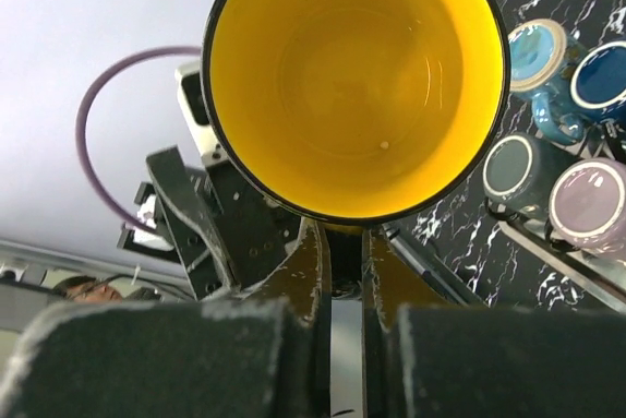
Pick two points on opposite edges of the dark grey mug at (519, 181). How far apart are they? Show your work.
Actual size ~ 8.0 cm
Opposite edges: (507, 207), (541, 139)
Size in pixels = sqrt((541 - 507)**2 + (207 - 139)**2) = 76 px
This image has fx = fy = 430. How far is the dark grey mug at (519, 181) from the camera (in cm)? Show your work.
Distance = focal length * actual size / size in pixels = 430 * 8.0 / 76 = 45.3 cm
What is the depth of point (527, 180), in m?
0.440
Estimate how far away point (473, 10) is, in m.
0.118
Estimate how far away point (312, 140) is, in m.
0.151
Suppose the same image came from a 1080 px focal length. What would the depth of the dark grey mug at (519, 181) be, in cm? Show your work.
Distance = focal length * actual size / size in pixels = 1080 * 8.0 / 76 = 113.7 cm
